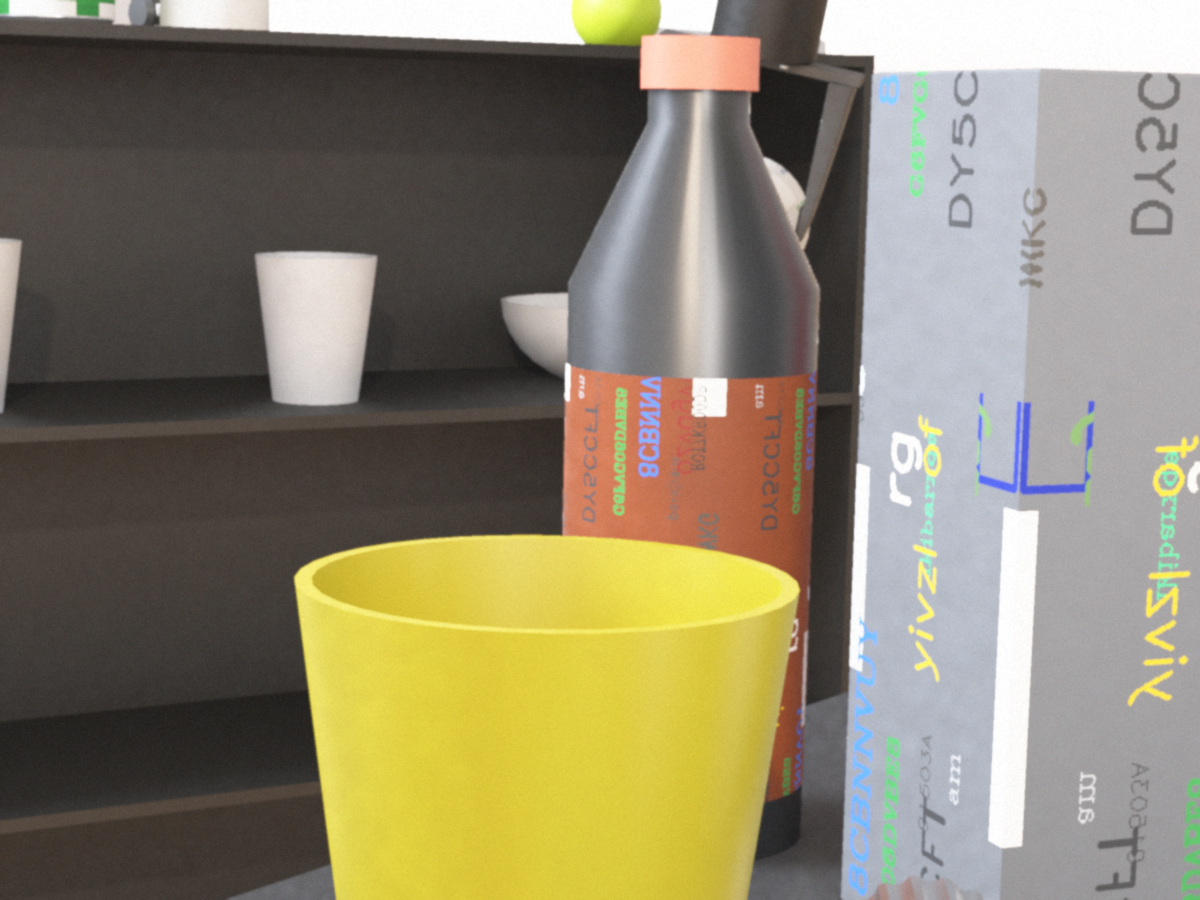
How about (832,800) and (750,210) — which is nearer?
(750,210)

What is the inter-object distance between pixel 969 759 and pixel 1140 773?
3.7 centimetres

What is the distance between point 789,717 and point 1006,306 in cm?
15.5

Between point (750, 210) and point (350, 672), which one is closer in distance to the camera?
point (350, 672)

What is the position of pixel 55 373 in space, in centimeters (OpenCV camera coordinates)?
(-33.3, -4.7, 144.2)

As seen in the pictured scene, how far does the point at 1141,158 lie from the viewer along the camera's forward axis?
48.9cm

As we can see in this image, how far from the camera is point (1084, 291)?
19.22 inches

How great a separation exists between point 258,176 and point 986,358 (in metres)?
1.044

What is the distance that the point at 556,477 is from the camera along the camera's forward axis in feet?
5.324

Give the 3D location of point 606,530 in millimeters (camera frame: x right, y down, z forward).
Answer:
(2, 20, 592)

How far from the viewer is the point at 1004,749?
1.633 ft

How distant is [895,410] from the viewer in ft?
1.768

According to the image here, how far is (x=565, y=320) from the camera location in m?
1.449

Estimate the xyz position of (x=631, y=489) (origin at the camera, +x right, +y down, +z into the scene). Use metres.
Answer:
(0.008, 0.010, 0.587)

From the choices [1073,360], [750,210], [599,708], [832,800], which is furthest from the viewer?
[832,800]

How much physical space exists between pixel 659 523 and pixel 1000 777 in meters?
0.122

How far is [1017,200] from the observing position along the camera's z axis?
487 mm

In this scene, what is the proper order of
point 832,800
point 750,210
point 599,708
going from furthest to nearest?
point 832,800, point 750,210, point 599,708

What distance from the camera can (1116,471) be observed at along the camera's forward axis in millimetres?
497

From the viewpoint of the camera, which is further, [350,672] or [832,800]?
[832,800]

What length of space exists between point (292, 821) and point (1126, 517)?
3.707ft

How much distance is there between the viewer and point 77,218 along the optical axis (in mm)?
1436

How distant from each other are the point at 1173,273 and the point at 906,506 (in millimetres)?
82
